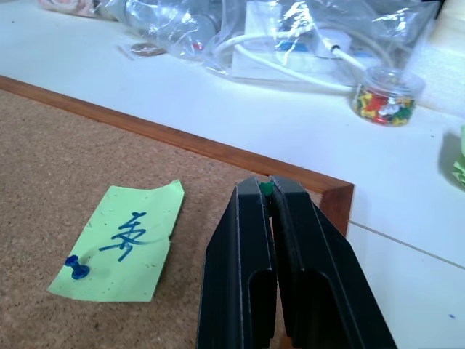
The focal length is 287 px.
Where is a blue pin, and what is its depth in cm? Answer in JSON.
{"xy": [74, 268], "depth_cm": 13.1}
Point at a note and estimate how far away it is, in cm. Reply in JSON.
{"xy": [123, 243], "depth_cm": 14.9}
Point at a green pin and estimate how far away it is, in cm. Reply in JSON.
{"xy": [266, 188], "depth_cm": 8.8}
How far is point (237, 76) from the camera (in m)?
0.339
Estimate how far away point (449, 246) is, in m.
0.167
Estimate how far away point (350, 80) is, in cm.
32.8
